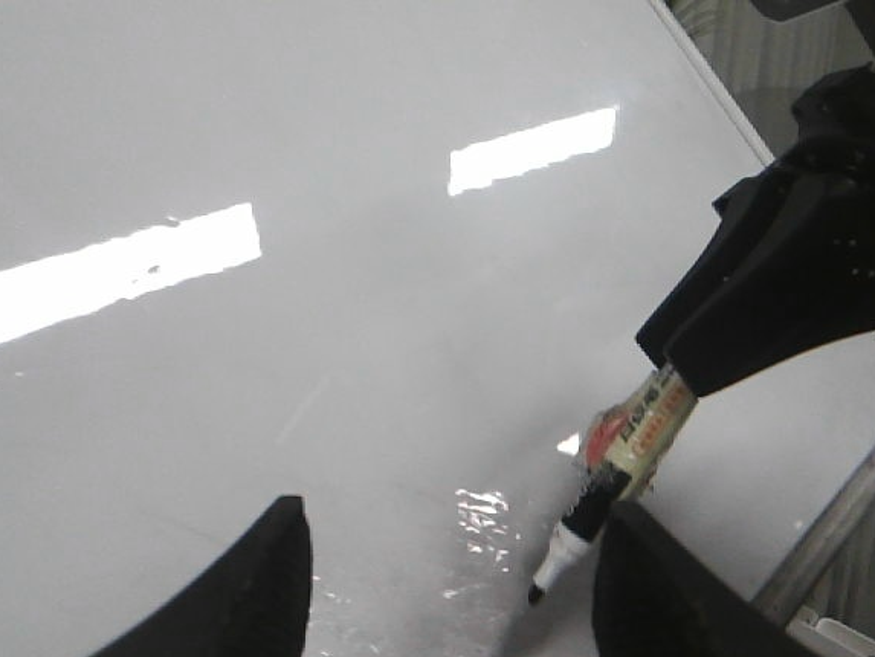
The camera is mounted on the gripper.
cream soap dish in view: nope
